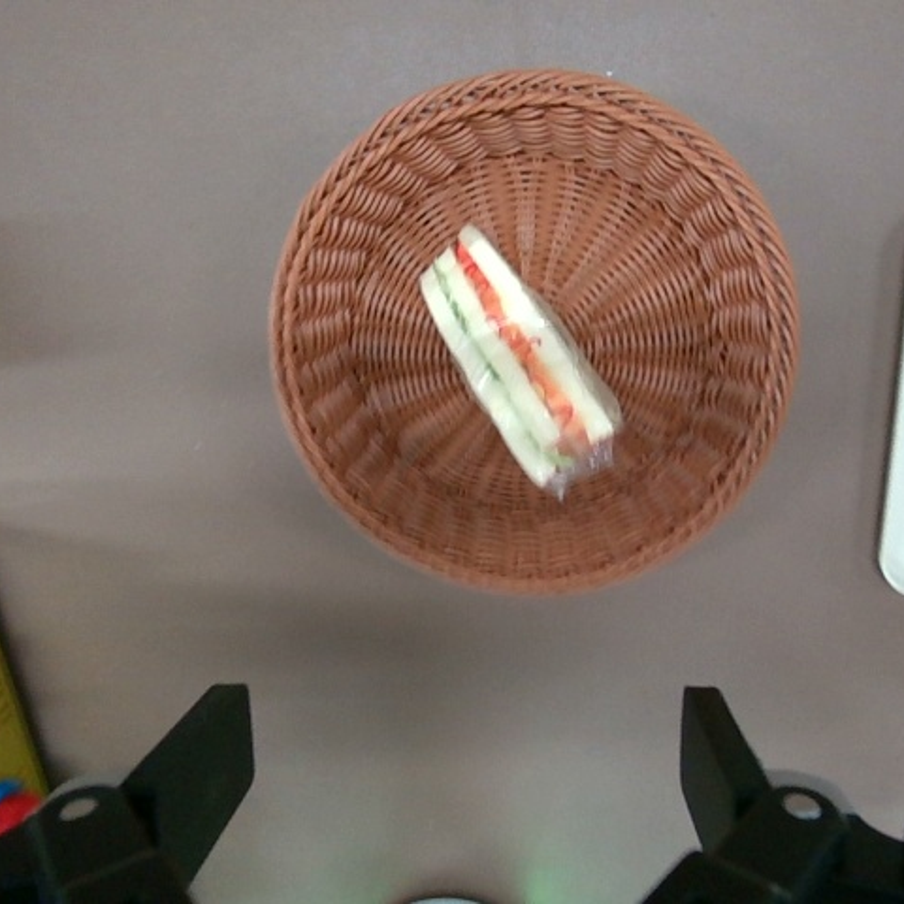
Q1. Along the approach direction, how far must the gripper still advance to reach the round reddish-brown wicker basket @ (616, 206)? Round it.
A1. 28 centimeters

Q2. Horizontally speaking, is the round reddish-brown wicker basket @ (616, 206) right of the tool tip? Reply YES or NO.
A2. YES

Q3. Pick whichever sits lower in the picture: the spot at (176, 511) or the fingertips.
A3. the fingertips

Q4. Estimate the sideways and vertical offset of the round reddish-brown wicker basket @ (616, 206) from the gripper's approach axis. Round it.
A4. 6 centimeters to the right, 15 centimeters up

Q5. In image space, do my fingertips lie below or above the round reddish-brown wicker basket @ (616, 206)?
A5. below

